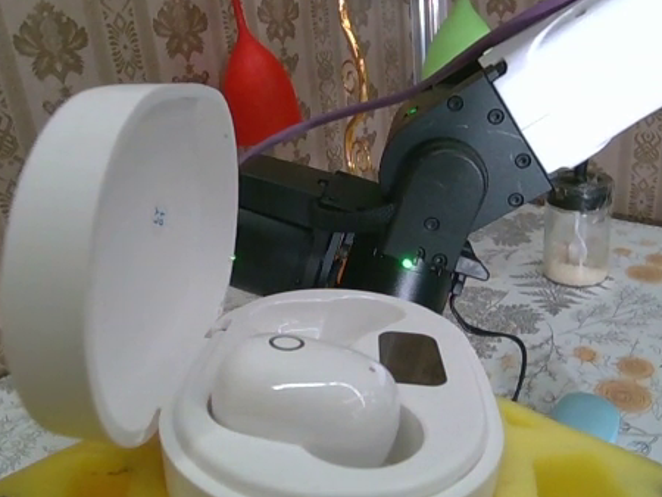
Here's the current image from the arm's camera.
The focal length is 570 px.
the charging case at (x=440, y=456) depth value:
5.6 centimeters
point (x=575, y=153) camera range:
24.1 centimeters
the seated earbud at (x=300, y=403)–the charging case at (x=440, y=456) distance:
1.4 centimeters
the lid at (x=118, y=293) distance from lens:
6.6 centimeters
